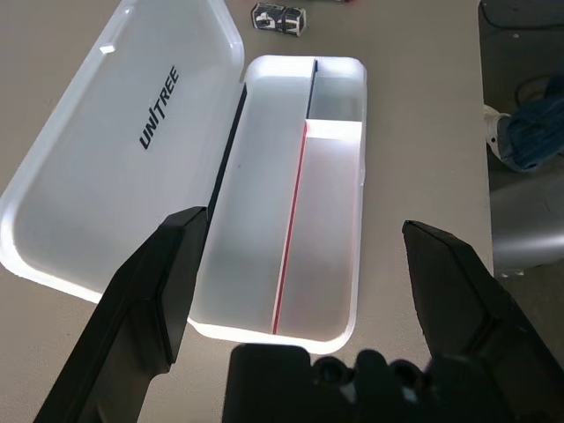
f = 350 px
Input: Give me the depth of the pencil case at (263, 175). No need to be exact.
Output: Around 9 inches.
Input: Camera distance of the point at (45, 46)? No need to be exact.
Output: Around 13 inches.
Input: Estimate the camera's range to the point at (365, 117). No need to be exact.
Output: Around 10 inches.
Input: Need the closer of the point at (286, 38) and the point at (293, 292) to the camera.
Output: The point at (293, 292).
